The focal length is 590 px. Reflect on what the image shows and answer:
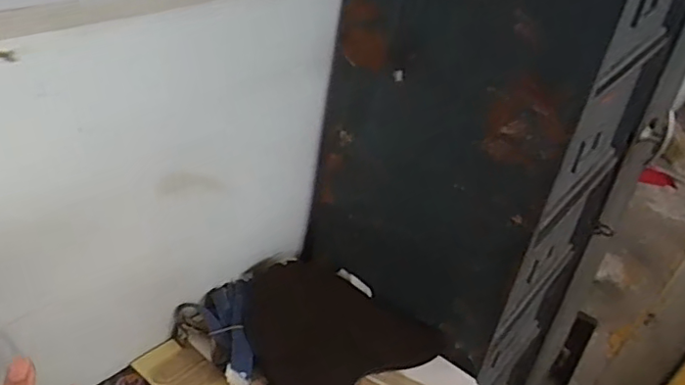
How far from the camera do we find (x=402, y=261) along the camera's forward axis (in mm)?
848

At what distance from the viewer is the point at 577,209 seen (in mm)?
1017

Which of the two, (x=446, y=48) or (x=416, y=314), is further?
(x=416, y=314)

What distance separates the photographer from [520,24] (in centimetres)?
64.3

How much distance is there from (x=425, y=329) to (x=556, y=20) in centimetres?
44.8

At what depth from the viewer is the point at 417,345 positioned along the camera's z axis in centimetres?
84.4

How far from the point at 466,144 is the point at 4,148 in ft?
1.681

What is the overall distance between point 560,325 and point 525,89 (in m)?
1.104

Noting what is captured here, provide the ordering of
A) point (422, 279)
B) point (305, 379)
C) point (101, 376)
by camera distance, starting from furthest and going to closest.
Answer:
point (422, 279) > point (305, 379) > point (101, 376)

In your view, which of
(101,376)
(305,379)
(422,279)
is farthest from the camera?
(422,279)

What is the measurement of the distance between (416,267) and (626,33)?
0.382 metres

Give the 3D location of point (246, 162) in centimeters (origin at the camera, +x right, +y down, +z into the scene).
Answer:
(-12.5, -3.9, 74.8)

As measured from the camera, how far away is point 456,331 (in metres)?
0.840

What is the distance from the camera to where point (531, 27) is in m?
0.641

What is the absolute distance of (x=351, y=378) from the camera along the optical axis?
30.96 inches

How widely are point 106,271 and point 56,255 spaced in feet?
0.194

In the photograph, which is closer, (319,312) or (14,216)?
(14,216)

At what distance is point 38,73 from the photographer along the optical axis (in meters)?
0.581

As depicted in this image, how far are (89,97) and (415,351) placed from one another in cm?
54.5

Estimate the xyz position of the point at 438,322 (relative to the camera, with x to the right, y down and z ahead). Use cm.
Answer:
(13.7, 18.8, 85.2)

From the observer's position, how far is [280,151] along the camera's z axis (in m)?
0.803

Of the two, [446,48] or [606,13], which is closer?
[606,13]

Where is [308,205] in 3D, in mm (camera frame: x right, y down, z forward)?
(-54, 20, 912)
